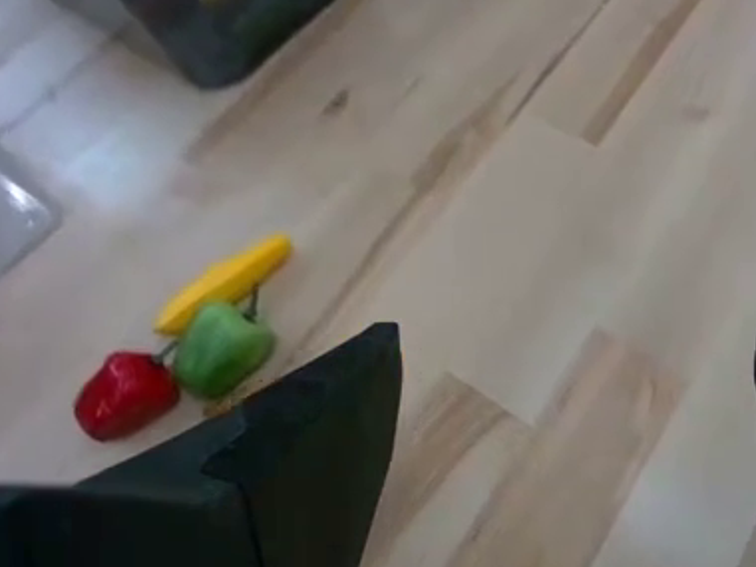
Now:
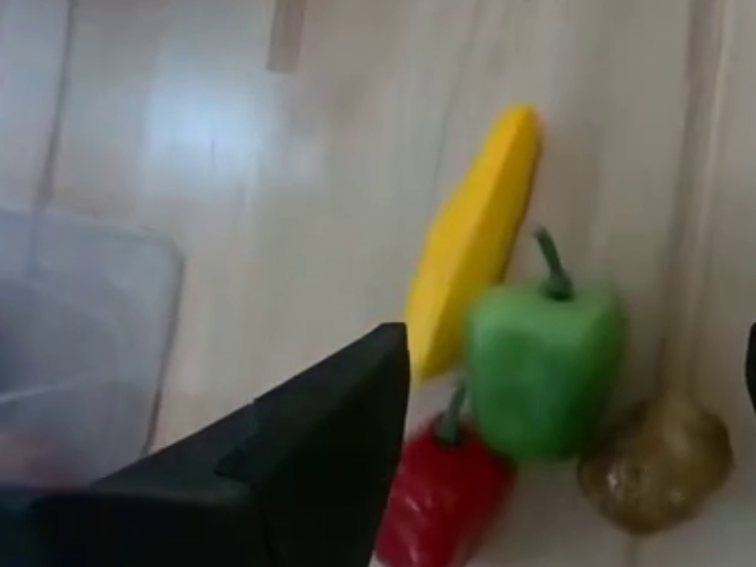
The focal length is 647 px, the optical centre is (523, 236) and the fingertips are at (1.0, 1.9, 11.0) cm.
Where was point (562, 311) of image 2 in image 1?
[246, 325]
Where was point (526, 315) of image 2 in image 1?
[228, 318]
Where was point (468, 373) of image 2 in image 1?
[183, 336]
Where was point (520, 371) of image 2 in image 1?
[210, 339]
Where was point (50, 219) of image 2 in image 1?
out of view
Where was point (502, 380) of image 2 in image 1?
[197, 341]
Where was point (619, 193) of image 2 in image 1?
[306, 295]
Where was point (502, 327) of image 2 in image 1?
[213, 316]
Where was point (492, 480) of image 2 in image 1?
[163, 392]
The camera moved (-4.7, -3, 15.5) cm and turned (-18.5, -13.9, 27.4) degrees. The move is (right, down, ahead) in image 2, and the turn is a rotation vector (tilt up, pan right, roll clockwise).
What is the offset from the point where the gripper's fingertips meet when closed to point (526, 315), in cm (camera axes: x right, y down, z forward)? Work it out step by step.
In image 1: (228, 318)
Lens distortion: small
Without the rotation = (228, 318) rotated by (18.5, 13.9, -27.4) degrees = (417, 197)
Parallax in y = 197 - 315 = -118 px
Pixels from centre = 197 - 236 = -39 px
Depth = (focal length * move down - pixels from centre * move ahead) / parallax = (647 * (-3) - (-39) * 15.5) / (-118) = (-1941 - (-604.5)) / (-118) = -1336.5 / (-118) = 11.3 cm
Right of the camera = (x - centre x) * depth / focal length = (526 - 523) * 11.3 / 647 = 0.1 cm
Down from the camera = (y - centre y) * depth / focal length = (315 - 236) * 11.3 / 647 = 1.4 cm
Offset = (right, down, depth) - fingertips = (0.1, 1.4, 11.3) - (1.0, 1.9, 11.0) = (-0.9, -0.5, 0.3) cm
Between the fingers? maybe
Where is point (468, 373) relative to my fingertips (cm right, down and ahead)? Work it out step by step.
In image 1: (183, 336)
Lens distortion: small
Without the rotation = (183, 336) rotated by (18.5, 13.9, -27.4) degrees = (393, 228)
Parallax in y = 228 - 373 = -145 px
Pixels from centre = 228 - 236 = -8 px
Depth = (focal length * move down - pixels from centre * move ahead) / parallax = (647 * (-3) - (-8) * 15.5) / (-145) = (-1941 - (-124)) / (-145) = -1817 / (-145) = 12.5 cm
Right of the camera = (x - centre x) * depth / focal length = (468 - 523) * 12.5 / 647 = -1.1 cm
Down from the camera = (y - centre y) * depth / focal length = (373 - 236) * 12.5 / 647 = 2.6 cm
Offset = (right, down, depth) - fingertips = (-1.1, 2.6, 12.5) - (1.0, 1.9, 11.0) = (-2.1, 0.7, 1.5) cm
Between the fingers? maybe
